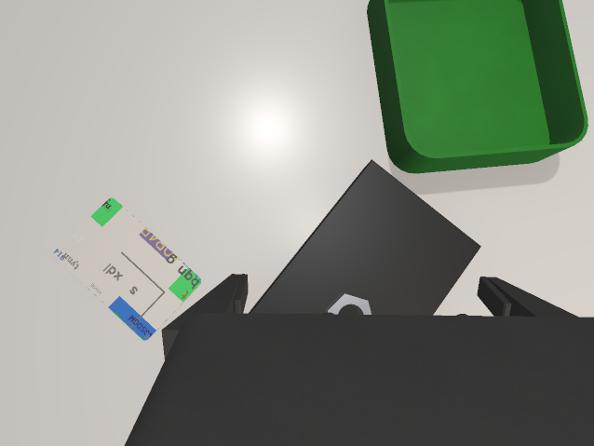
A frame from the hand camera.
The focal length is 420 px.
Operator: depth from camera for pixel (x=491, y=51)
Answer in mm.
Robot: About 332 mm from the camera.
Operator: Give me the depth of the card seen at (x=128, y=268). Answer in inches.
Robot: 11.2 in or so.
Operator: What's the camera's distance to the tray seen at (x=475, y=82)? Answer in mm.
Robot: I'd say 326 mm.
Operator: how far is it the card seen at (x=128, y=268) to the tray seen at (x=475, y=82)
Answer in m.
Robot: Roughly 0.290 m.
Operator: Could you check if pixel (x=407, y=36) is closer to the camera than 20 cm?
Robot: no
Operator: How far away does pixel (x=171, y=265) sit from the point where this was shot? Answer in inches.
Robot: I'd say 11.3 in.
